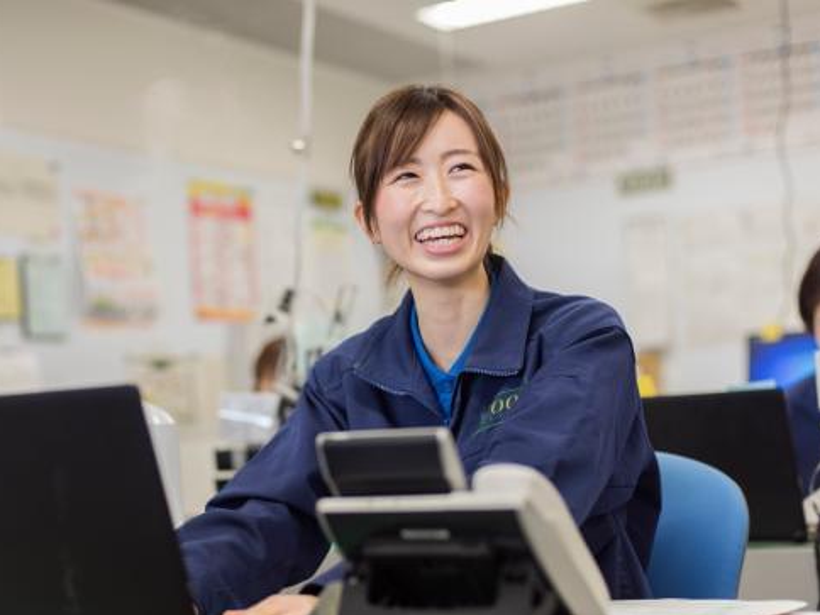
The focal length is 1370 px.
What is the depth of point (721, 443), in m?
2.44
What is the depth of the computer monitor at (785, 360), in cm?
370.9
